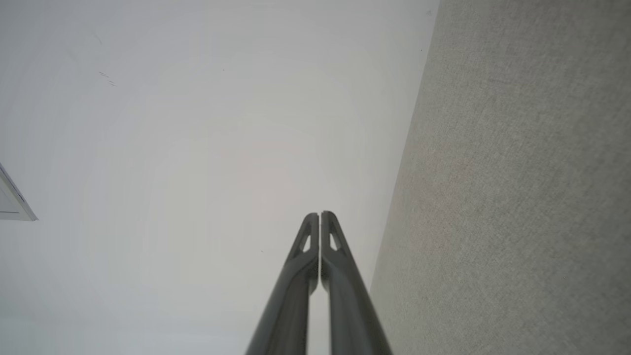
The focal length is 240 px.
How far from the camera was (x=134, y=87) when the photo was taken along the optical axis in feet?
1.594

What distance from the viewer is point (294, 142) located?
538 millimetres

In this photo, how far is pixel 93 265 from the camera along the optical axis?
623 mm

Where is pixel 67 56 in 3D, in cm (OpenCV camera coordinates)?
(-48.9, -23.8, 45.5)

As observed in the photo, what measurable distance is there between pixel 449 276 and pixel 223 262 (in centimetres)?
57.0

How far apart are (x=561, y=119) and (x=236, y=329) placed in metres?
0.874

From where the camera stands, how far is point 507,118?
0.594 ft

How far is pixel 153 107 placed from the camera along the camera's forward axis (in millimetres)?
501

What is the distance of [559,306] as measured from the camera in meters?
0.137

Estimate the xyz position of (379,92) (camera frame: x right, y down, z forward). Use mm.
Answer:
(136, -175, 509)

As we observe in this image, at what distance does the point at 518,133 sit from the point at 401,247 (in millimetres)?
264

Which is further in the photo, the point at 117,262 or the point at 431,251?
the point at 117,262

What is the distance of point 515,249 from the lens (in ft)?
0.552

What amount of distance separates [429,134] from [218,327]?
79.9cm

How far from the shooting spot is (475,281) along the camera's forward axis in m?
0.207

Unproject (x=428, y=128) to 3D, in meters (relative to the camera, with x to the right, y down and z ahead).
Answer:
(0.147, -0.061, 0.313)

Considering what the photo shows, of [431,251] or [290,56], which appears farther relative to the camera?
[290,56]

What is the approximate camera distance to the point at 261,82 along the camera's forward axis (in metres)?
0.489

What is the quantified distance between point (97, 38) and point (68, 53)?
0.072 meters

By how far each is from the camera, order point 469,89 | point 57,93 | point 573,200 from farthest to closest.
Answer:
point 57,93 → point 469,89 → point 573,200

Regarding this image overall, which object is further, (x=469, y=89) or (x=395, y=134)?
(x=395, y=134)

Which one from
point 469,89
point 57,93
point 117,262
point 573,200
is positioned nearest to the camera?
point 573,200

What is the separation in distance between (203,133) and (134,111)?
5.72 inches
